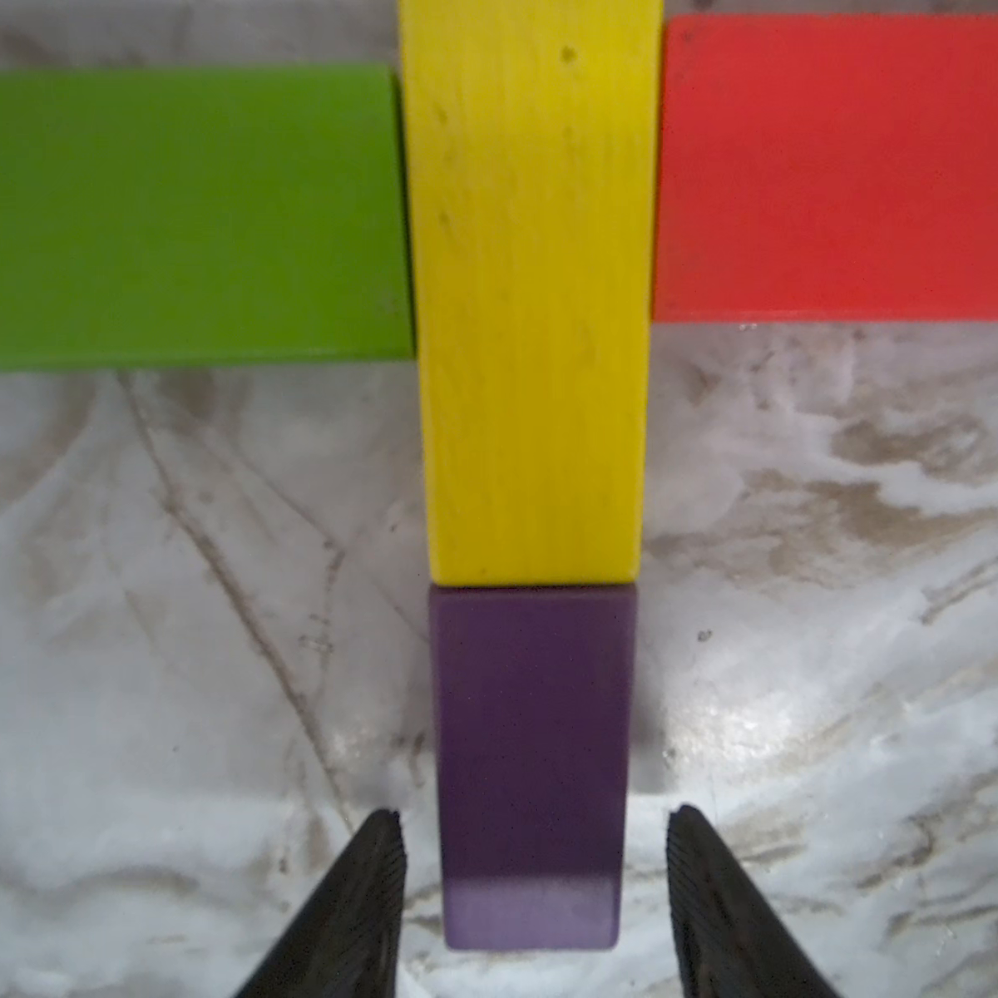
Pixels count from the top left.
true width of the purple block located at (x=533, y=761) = 3 cm
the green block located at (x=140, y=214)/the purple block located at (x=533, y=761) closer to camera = The green block
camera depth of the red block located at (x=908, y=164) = 6 cm
